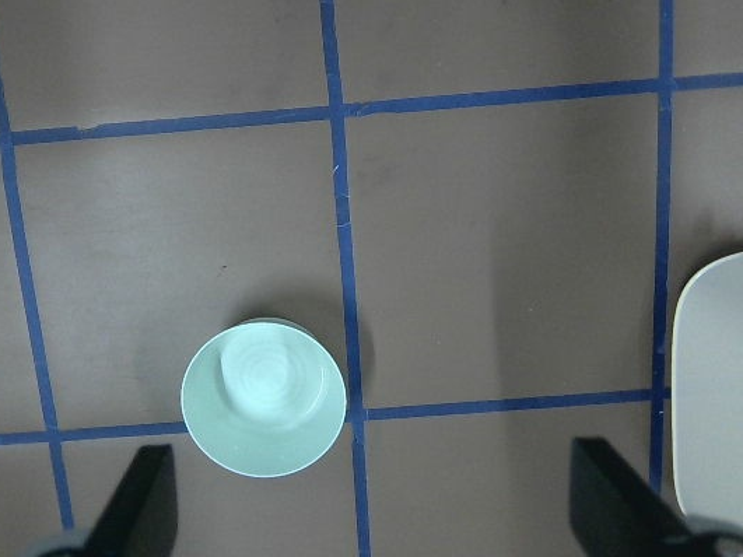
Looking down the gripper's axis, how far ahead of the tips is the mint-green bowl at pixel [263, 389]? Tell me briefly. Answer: 33.6 centimeters in the pointing direction.
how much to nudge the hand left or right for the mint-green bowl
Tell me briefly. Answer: Looks like 5.9 centimeters to the left.
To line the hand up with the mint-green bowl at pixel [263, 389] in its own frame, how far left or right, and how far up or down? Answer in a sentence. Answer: It's 5.9 centimeters to the left and 10.7 centimeters down in the gripper's frame.
